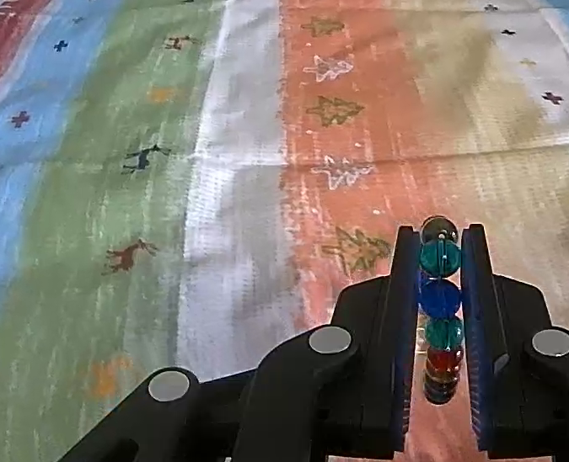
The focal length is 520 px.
**Depth reading at the spot at pixel (354, 276)? (in inches)**
11.9 inches

**Does the spot at pixel (204, 400) appear deeper in the image than the spot at pixel (305, 195)? (Y/N)**
N

**the spot at pixel (104, 319) further than 20 inches from cam
(Y/N)**
N

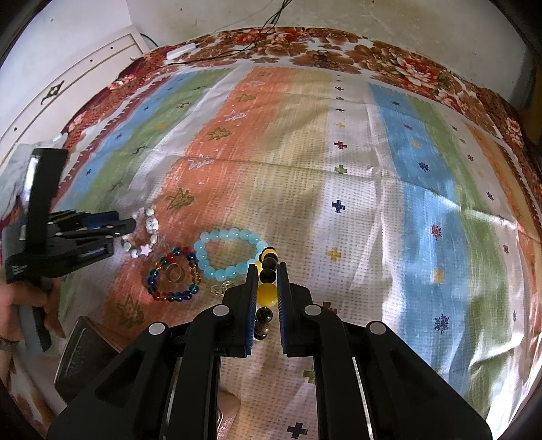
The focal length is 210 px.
**Depth reading at the spot at pixel (325, 288)? (in inches)**
7.2 inches

**Does the spot at pixel (368, 243) appear deeper in the image than the spot at pixel (188, 350)? (Y/N)**
Y

**the spot at pixel (275, 300) further than 9 inches from cam
(Y/N)**
N

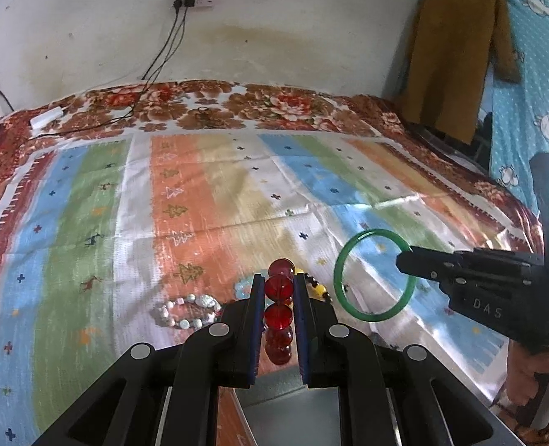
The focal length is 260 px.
**Depth reading at the spot at pixel (367, 115)? (in inches)**
43.6 inches

**Does the spot at pixel (318, 279) appear deeper in the image than the spot at pixel (298, 141)? (Y/N)**
N

**the spot at pixel (424, 114) further than 20 inches from cam
(Y/N)**
Y

